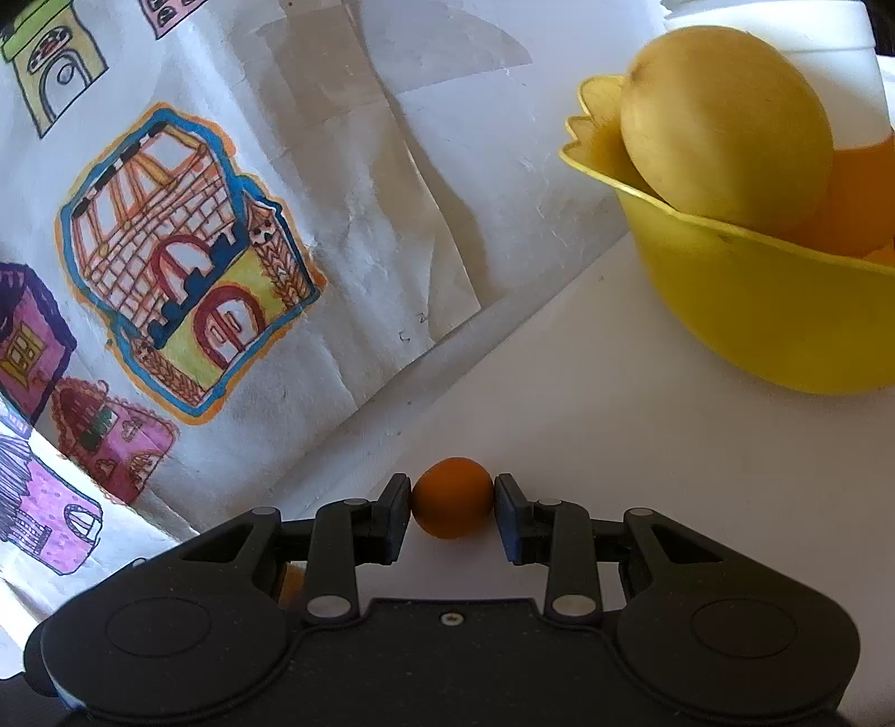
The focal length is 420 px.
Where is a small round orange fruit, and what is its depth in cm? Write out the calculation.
Position in the image: (452, 501)
Endpoints: (417, 521), (489, 476)
Size in pixels = √((489 - 417)² + (521 - 476)²) = 85 px
True size ≈ 3.0 cm
Distance = focal length × true size / size in pixels = 420 × 3.0 / 85 = 14.8 cm
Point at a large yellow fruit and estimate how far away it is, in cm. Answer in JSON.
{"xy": [725, 130], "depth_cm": 5.9}
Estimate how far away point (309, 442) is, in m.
0.179
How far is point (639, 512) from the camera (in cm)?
9.0
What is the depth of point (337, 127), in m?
0.125
